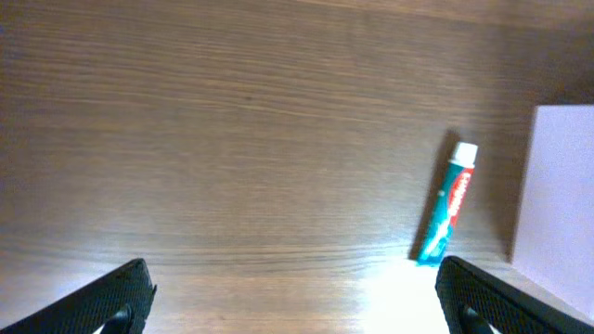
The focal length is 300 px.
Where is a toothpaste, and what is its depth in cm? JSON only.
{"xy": [452, 191], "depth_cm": 31.2}
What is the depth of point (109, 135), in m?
0.28
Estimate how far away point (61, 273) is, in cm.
30.1
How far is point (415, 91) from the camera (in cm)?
30.3
